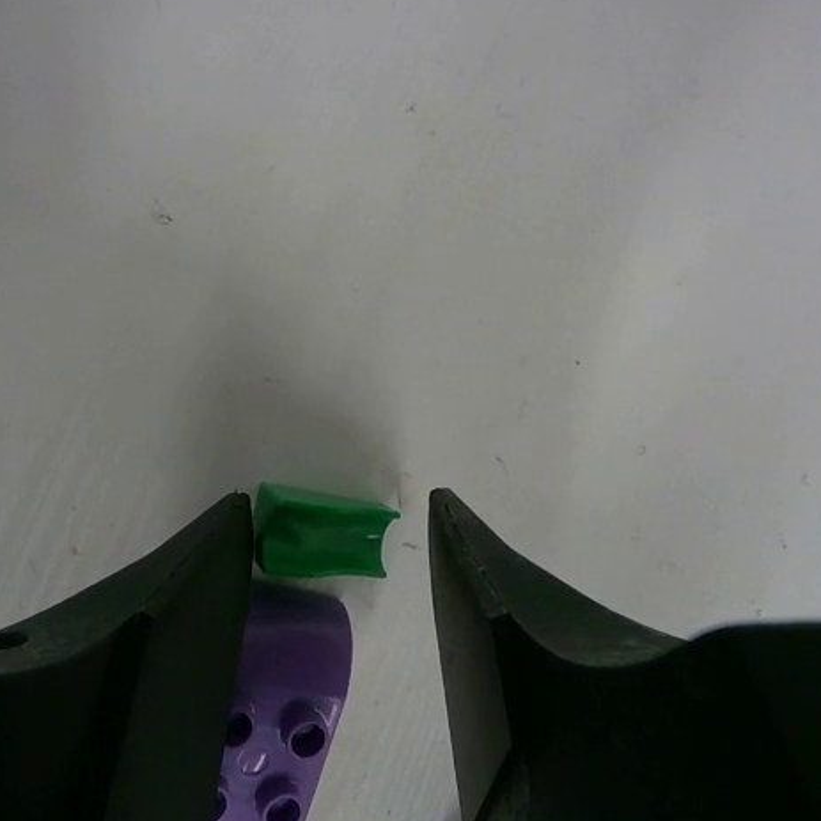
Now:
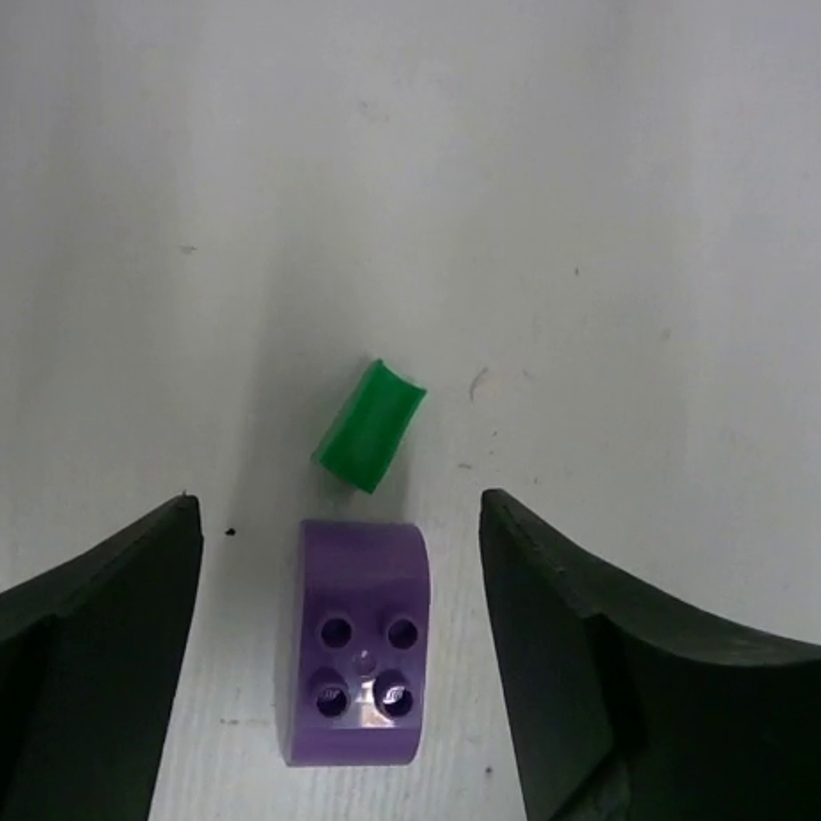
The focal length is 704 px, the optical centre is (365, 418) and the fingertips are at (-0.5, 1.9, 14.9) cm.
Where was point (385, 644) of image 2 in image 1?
[285, 749]
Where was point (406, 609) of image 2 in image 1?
[320, 713]
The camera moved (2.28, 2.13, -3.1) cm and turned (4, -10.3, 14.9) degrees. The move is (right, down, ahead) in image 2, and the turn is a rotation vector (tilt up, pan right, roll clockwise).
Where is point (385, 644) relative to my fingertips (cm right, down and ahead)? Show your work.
In image 1: (285, 749)
Lens distortion: small
Corrected for the turn = (285, 749) rotated by (-4, 10.3, -14.9) degrees = (508, 807)
Shift in y = 807 - 644 = 163 px
Pixels from centre = 807 - 418 = 389 px
Depth = (focal length * move down - pixels from centre * move ahead) / shift = (704 * 2.13 - 389 * (-3.1)) / 163 = (1499.52 - (-1205.9)) / 163 = 2705.42 / 163 = 16.6 cm
Right of the camera = (x - centre x) * depth / focal length = (385 - 365) * 16.6 / 704 = 0.5 cm
Down from the camera = (y - centre y) * depth / focal length = (644 - 418) * 16.6 / 704 = 5.3 cm
From the fingertips = (right, down, depth) - fingertips = (0.5, 5.3, 16.6) - (-0.5, 1.9, 14.9) = (1.0, 3.4, 1.7) cm
Between the fingers? no
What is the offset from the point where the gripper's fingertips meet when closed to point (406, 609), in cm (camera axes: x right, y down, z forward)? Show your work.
In image 1: (320, 713)
Lens distortion: small
Corrected for the turn = (320, 713) rotated by (-4, 10.3, -14.9) degrees = (534, 762)
Shift in y = 762 - 609 = 153 px
Pixels from centre = 762 - 418 = 344 px
Depth = (focal length * move down - pixels from centre * move ahead) / shift = (704 * 2.13 - 344 * (-3.1)) / 153 = (1499.52 - (-1066.4)) / 153 = 2565.92 / 153 = 16.8 cm
Right of the camera = (x - centre x) * depth / focal length = (406 - 365) * 16.8 / 704 = 1.0 cm
Down from the camera = (y - centre y) * depth / focal length = (609 - 418) * 16.8 / 704 = 4.6 cm
From the fingertips = (right, down, depth) - fingertips = (1.0, 4.6, 16.8) - (-0.5, 1.9, 14.9) = (1.5, 2.7, 1.9) cm
Between the fingers? no
